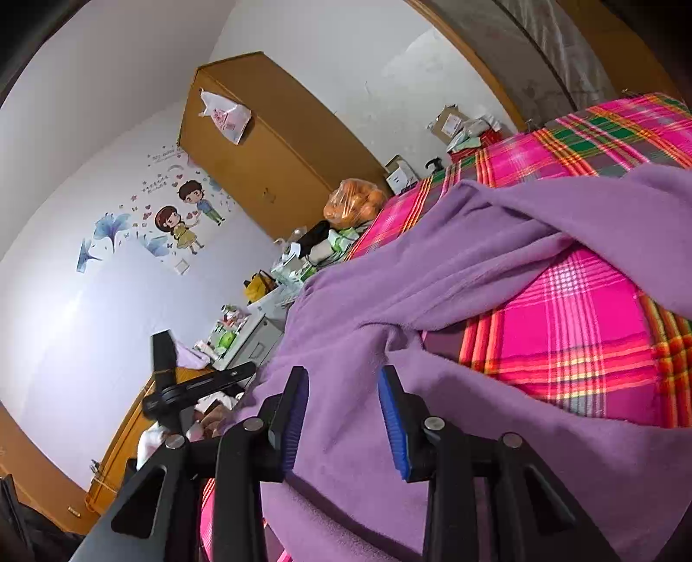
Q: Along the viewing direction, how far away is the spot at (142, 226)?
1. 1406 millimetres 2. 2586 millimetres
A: 1.
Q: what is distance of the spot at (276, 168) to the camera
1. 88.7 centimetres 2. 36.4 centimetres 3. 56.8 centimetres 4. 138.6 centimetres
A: 4.
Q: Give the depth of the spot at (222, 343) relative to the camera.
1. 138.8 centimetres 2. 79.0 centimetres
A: 1.
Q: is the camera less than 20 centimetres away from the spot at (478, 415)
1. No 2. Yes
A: 2.
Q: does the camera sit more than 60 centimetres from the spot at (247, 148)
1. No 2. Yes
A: 2.
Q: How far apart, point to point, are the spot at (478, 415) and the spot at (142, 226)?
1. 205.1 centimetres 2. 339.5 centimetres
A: 1.
